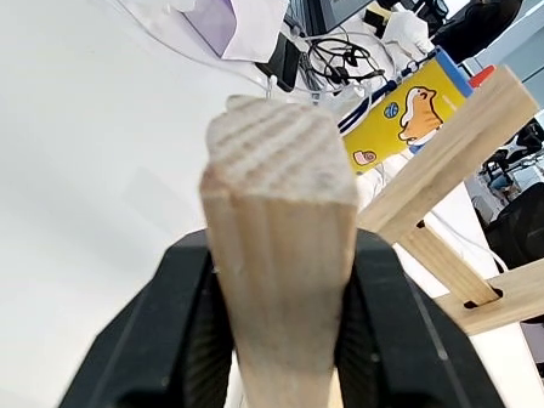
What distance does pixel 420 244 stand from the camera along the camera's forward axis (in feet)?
0.85

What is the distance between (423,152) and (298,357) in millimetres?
193

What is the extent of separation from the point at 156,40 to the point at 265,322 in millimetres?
427

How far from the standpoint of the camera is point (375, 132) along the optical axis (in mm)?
541

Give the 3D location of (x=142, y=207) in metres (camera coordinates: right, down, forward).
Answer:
(-0.100, 0.002, 0.286)

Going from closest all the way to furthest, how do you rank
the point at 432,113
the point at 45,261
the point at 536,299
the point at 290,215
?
the point at 290,215 → the point at 45,261 → the point at 536,299 → the point at 432,113

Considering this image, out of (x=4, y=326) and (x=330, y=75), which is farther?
(x=330, y=75)

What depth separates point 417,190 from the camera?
22.9 cm

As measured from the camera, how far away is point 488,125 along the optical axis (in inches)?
8.08

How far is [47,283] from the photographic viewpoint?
0.699 ft

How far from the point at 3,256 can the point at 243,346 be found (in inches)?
7.50

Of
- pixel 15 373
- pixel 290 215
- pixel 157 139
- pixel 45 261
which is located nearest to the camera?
pixel 290 215

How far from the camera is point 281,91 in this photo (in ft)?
1.94

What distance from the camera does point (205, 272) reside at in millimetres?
70

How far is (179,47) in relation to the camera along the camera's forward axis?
447 mm

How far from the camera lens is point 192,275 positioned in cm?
6.9

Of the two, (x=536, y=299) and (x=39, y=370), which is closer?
(x=39, y=370)

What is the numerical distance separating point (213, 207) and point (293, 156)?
0.02 m

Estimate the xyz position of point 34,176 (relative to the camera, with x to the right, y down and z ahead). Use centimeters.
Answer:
(-15.3, -1.8, 24.1)

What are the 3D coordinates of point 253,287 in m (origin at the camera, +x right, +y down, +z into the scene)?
(-0.003, 0.015, 0.068)

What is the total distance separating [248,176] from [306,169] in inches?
0.40

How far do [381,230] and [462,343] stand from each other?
0.19 meters

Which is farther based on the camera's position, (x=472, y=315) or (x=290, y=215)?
(x=472, y=315)
